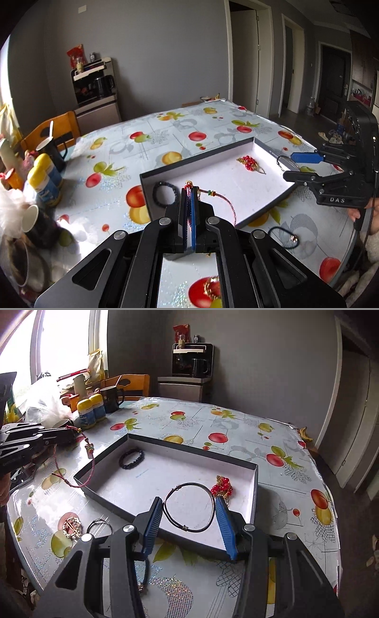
Input: Depth ordering question: the spot at (x=171, y=371) in front of the spot at (x=293, y=413) relative to the camera?
Output: no
Input: What's the front-to-back distance from the spot at (x=191, y=538) to the spot at (x=146, y=490), relative to the camera? Reply in plain English.
Output: Relative to the camera, the spot at (x=146, y=490) is deeper than the spot at (x=191, y=538) by 6.1 centimeters.
Input: What's the depth to the spot at (x=133, y=358)? Reply in plain English.
Output: Seen from the camera, the spot at (x=133, y=358) lies at a depth of 105.2 centimeters.
Input: How far is the spot at (x=292, y=433) from where the picture was taken? Reply in plain English.
Output: The range from the camera to the spot at (x=292, y=433) is 47.3 centimeters.
Input: What distance separates the spot at (x=205, y=439) from the camera? Reply in plain English.
Output: The distance between the lens and the spot at (x=205, y=439) is 38.2 centimeters.
